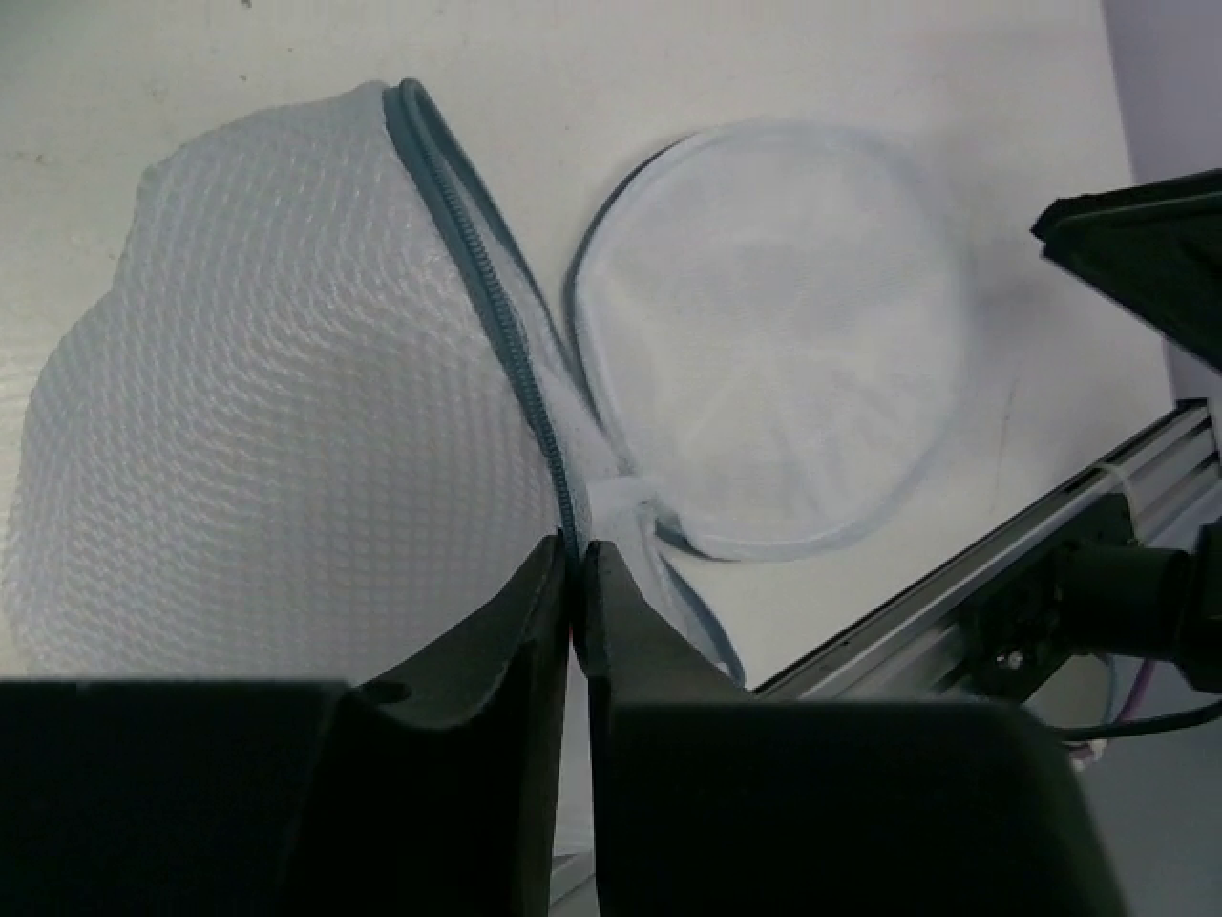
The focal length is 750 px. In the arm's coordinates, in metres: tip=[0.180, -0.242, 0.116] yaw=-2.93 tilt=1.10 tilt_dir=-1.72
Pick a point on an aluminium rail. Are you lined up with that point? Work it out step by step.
Aluminium rail: at (993, 554)
Where the gripper would land, going straight down: (425, 546)
Error right in the picture ≈ 0.340 m
Error up in the picture ≈ -0.004 m
Picture right, in the arm's axes = (cos(yaw), sin(yaw)) = (cos(-2.93), sin(-2.93)) = (-0.978, -0.210)
Picture up, in the arm's axes = (-sin(yaw), cos(yaw)) = (0.210, -0.978)
Move = error right × picture right + error up × picture up = 0.340 × (-0.978, -0.210) + (-0.004) × (0.210, -0.978) = (-0.333, -0.067) m
Target = tip + move = (0.180, -0.242) + (-0.333, -0.067) = (-0.153, -0.309) m
Length of the move = √((-0.333)² + (-0.067)²) = 0.340 m
Lined up (within 0.02 m)? 0.340 ≥ 0.02, so no
